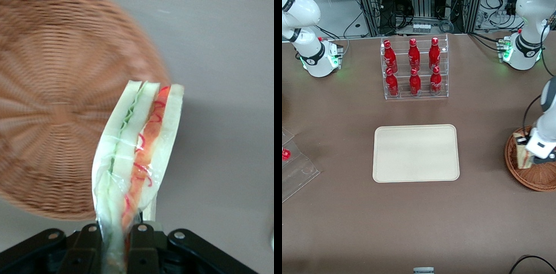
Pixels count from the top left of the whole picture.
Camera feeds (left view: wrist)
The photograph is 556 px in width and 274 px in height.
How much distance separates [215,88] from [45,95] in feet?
0.751

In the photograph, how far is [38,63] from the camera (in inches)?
11.48

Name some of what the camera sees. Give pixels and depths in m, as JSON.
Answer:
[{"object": "basket", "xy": [41, 108], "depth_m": 0.310}, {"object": "sandwich", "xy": [135, 170], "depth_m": 0.132}]

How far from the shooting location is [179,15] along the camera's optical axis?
26.8 cm

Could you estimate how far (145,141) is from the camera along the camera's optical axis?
0.453 ft

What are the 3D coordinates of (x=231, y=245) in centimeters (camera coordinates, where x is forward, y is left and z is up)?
(36.2, -15.8, -18.1)

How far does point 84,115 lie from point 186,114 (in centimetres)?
14.0

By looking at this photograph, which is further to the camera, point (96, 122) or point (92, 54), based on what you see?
point (96, 122)

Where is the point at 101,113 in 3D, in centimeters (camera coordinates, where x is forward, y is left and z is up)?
(30.2, 4.8, 3.2)

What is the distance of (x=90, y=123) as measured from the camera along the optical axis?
30.8 centimetres

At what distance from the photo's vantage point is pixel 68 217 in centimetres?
31.2

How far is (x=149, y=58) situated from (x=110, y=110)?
0.093m

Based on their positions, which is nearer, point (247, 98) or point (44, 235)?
point (44, 235)

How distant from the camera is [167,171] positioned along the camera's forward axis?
13.09 inches

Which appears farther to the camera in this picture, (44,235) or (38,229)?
(38,229)

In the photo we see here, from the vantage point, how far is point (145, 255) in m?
0.088

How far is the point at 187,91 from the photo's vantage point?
29.4cm

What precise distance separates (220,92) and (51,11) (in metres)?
0.226
